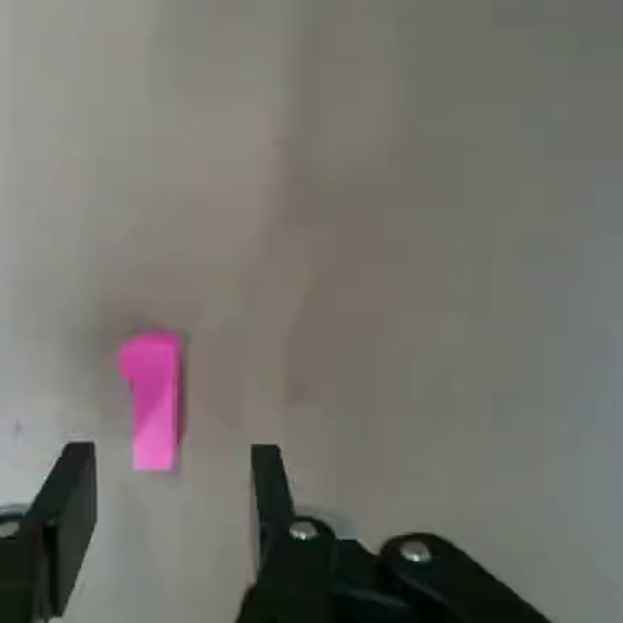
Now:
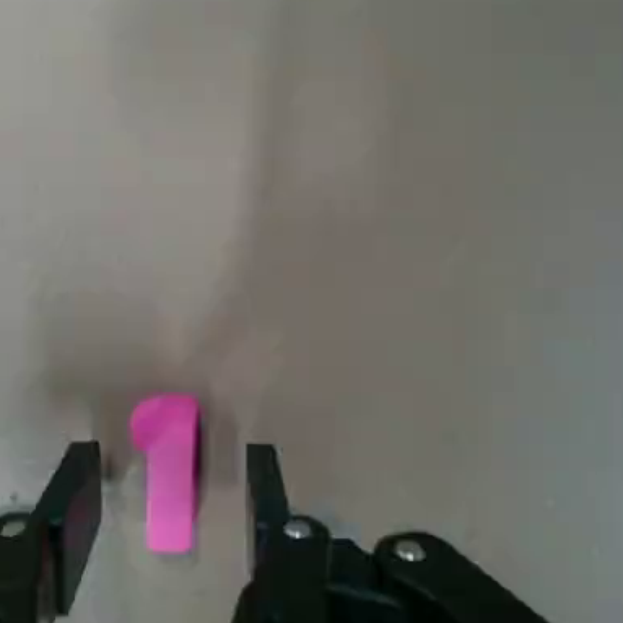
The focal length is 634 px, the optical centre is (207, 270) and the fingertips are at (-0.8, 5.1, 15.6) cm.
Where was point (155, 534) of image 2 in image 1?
[140, 454]
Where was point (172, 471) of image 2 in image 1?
[156, 397]
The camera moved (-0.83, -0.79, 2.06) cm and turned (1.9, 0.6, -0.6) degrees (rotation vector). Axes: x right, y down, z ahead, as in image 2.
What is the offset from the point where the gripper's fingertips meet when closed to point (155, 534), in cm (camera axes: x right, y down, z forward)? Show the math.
Same point in image 1: (140, 454)
Lens distortion: small
Without the rotation = (140, 454) rotated by (-1.9, -0.6, 0.6) degrees = (130, 477)
Disparity in y = 477 − 534 = -57 px
Pixels from centre = 477 − 270 = 207 px
Depth = (focal length × move down − pixels from centre × move ahead) ÷ disparity = (634 × (-0.79) − 207 × 2.06) ÷ (-57) = (-500.86 − 426.42) ÷ (-57) = -927.28 ÷ (-57) = 16.3 cm
Right of the camera = (x − centre x) × depth ÷ focal length = (155 − 207) × 16.3 ÷ 634 = -1.3 cm
Down from the camera = (y − centre y) × depth ÷ focal length = (534 − 270) × 16.3 ÷ 634 = 6.8 cm
Offset = (right, down, depth) − fingertips = (-1.3, 6.8, 16.3) − (-0.8, 5.1, 15.6) = (-0.5, 1.7, 0.7) cm
Between the fingers? no
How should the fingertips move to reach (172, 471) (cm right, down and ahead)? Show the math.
Same point in image 1: (156, 397)
Lens distortion: small
Without the rotation = (156, 397) rotated by (-1.9, -0.6, 0.6) degrees = (147, 419)
Disparity in y = 419 − 471 = -52 px
Pixels from centre = 419 − 270 = 149 px
Depth = (focal length × move down − pixels from centre × move ahead) ÷ disparity = (634 × (-0.79) − 149 × 2.06) ÷ (-52) = (-500.86 − 306.94) ÷ (-52) = -807.8 ÷ (-52) = 15.5 cm
Right of the camera = (x − centre x) × depth ÷ focal length = (172 − 207) × 15.5 ÷ 634 = -0.9 cm
Down from the camera = (y − centre y) × depth ÷ focal length = (471 − 270) × 15.5 ÷ 634 = 4.9 cm
Offset = (right, down, depth) − fingertips = (-0.9, 4.9, 15.5) − (-0.8, 5.1, 15.6) = (-0.1, -0.2, -0.1) cm
Between the fingers? yes
